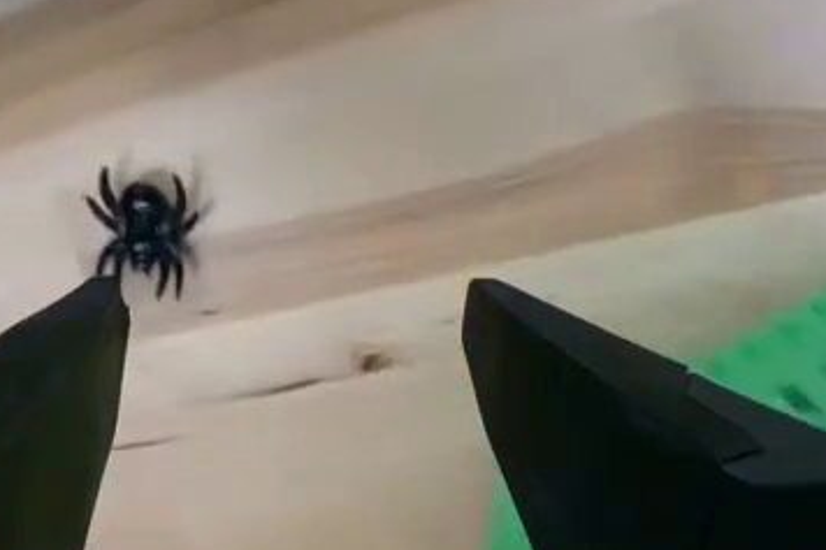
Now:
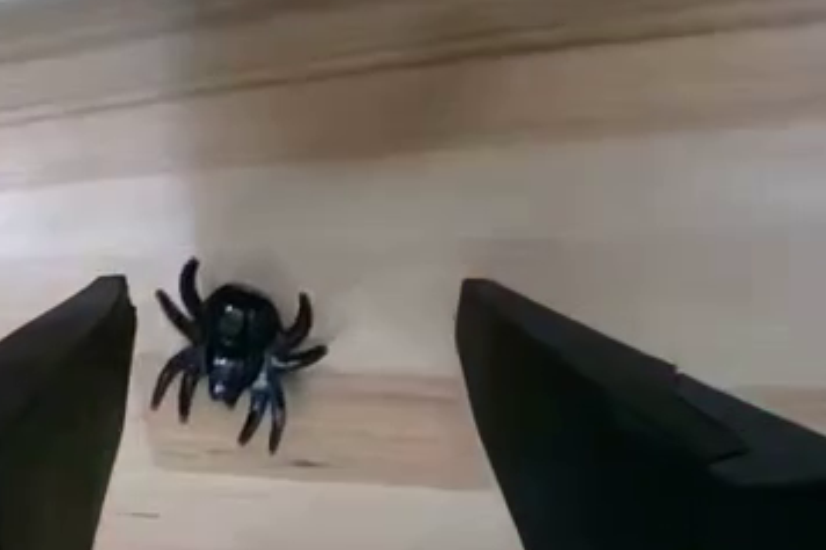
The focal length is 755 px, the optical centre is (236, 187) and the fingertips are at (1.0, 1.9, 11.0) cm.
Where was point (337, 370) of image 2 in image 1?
[217, 232]
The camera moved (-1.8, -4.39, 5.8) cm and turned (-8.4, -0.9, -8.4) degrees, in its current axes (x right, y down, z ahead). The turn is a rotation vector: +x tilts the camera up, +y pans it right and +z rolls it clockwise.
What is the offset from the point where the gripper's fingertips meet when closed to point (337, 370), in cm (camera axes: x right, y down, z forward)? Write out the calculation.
In image 1: (217, 232)
Lens distortion: small
With the camera's turn undone = (217, 232) rotated by (8.4, 0.9, 8.4) degrees = (231, 119)
Shift in y = 119 − 370 = -251 px
Pixels from centre = 119 − 187 = -68 px
Depth = (focal length × move down − pixels from centre × move ahead) ÷ shift = (755 × (-4.39) − (-68) × 5.8) ÷ (-251) = (-3314.45 − (-394.4)) ÷ (-251) = -2920.05 ÷ (-251) = 11.6 cm
Right of the camera = (x − centre x) × depth ÷ focal length = (337 − 236) × 11.6 ÷ 755 = 1.6 cm
Down from the camera = (y − centre y) × depth ÷ focal length = (370 − 187) × 11.6 ÷ 755 = 2.8 cm
Offset = (right, down, depth) − fingertips = (1.6, 2.8, 11.6) − (1.0, 1.9, 11.0) = (0.6, 0.9, 0.6) cm
Would the fingertips close on that exact spot? maybe
